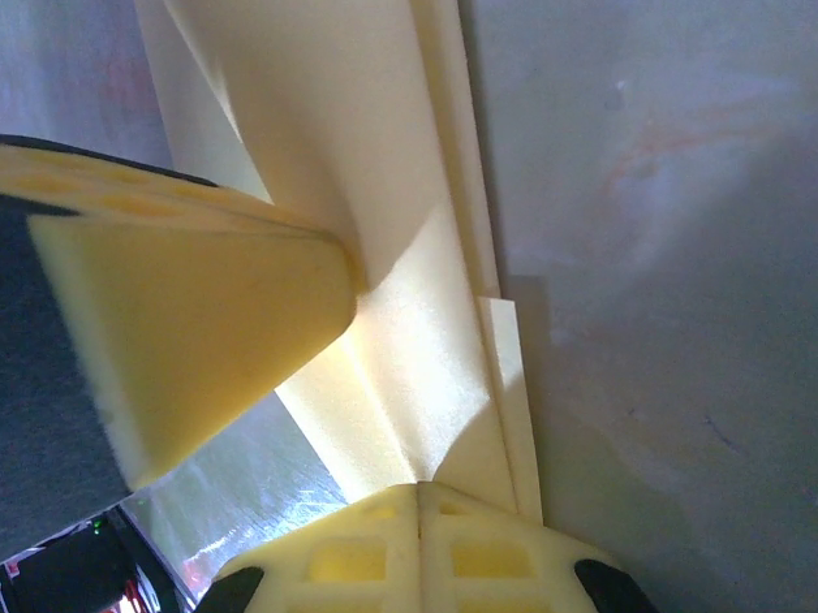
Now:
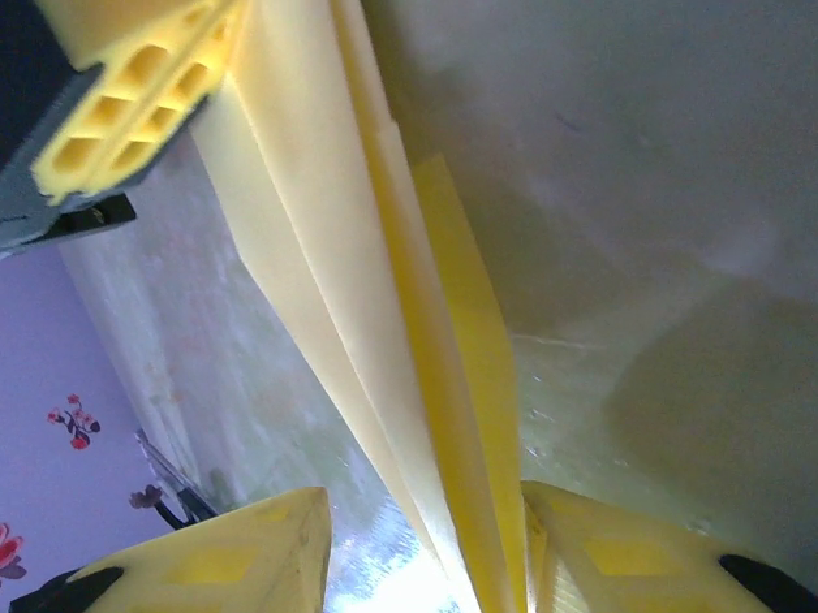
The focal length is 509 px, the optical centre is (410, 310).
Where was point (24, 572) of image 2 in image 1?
out of view
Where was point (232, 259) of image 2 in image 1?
hidden
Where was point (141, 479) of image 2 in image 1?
hidden
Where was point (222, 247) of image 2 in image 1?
hidden
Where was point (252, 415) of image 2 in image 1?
[192, 456]
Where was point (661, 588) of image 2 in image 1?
on the gripper
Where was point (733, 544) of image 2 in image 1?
on the gripper
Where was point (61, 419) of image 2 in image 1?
out of view
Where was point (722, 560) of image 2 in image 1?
on the gripper
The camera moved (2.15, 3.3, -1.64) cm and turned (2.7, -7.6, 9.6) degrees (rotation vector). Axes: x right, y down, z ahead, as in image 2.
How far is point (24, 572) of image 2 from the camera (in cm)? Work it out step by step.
In image 1: out of view, so can't triangulate
Depth ≈ 59.8 cm
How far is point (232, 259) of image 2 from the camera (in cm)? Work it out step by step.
In image 1: hidden, so can't triangulate
Depth ≈ 16.9 cm
